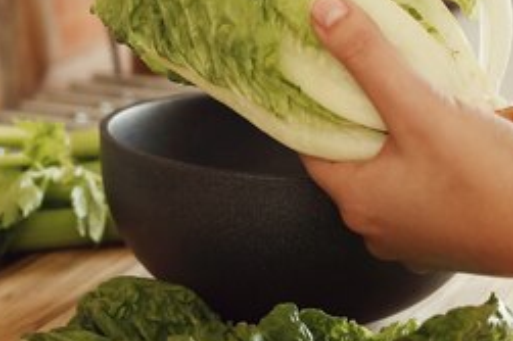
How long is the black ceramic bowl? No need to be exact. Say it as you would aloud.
seven inches
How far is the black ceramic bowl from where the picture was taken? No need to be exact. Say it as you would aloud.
forty-four inches
